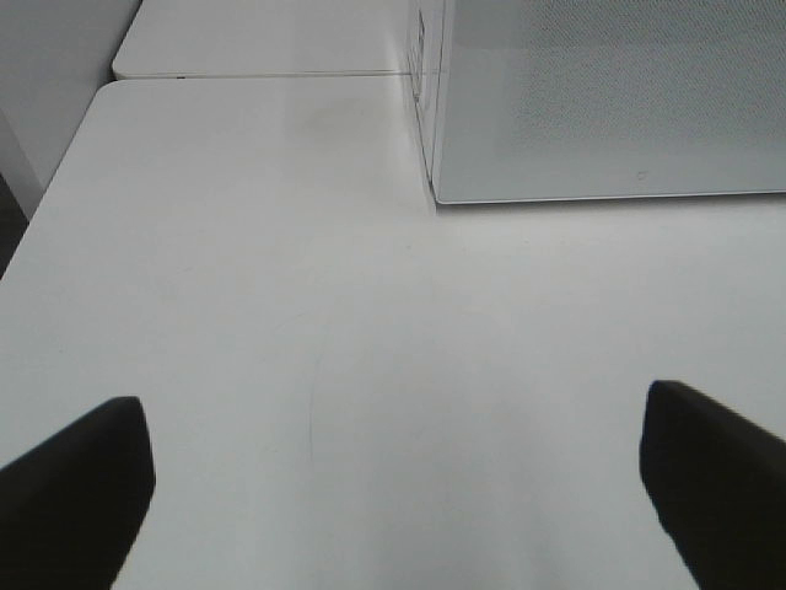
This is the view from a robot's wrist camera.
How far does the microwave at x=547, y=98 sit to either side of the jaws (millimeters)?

125 millimeters to the right

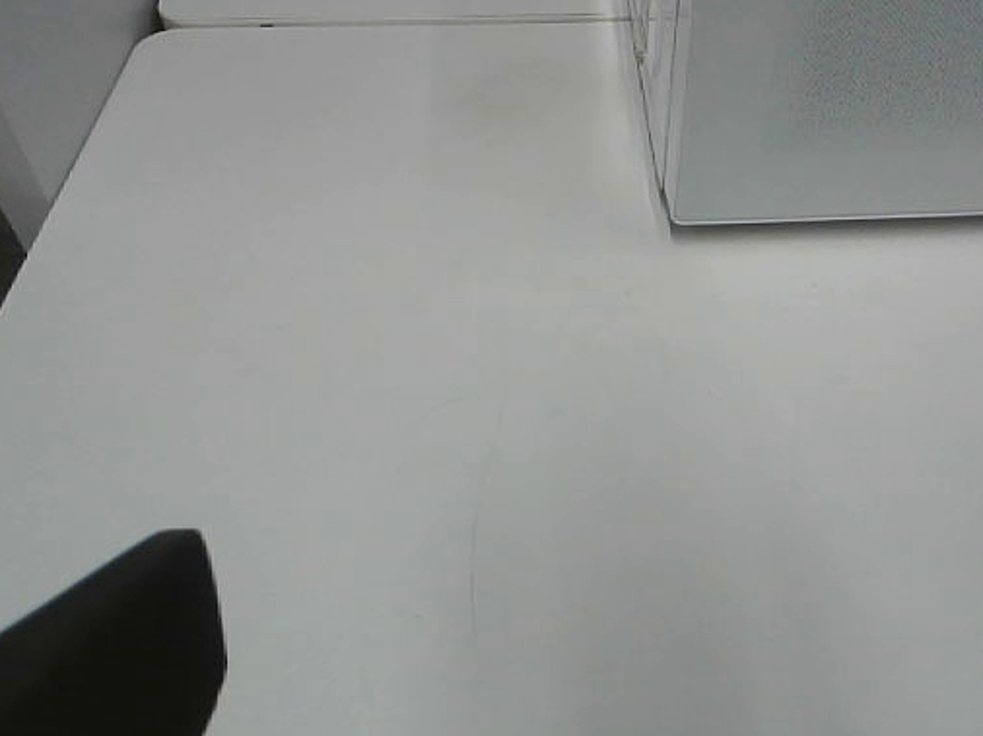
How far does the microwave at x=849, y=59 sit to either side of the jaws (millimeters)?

127 millimeters to the right

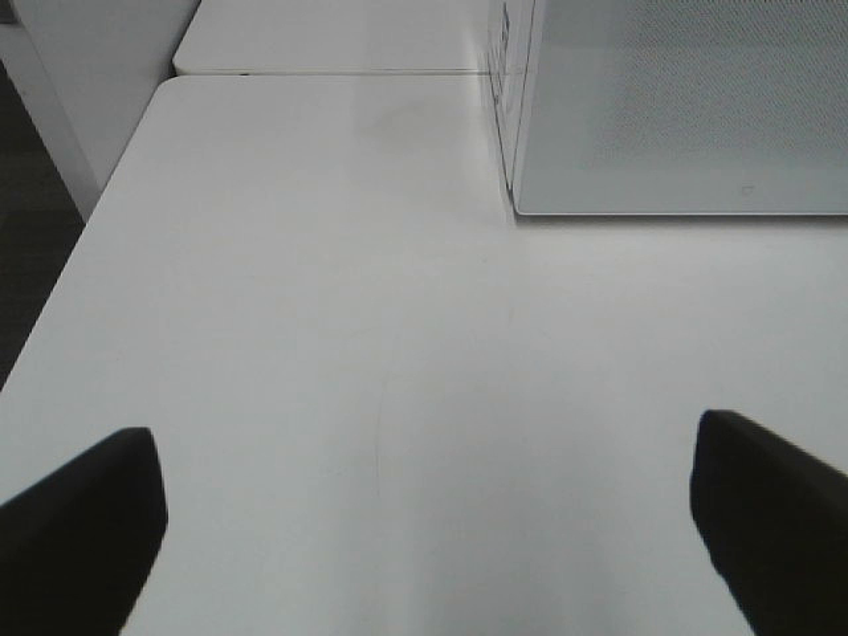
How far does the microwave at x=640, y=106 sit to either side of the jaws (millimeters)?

158 millimeters to the right

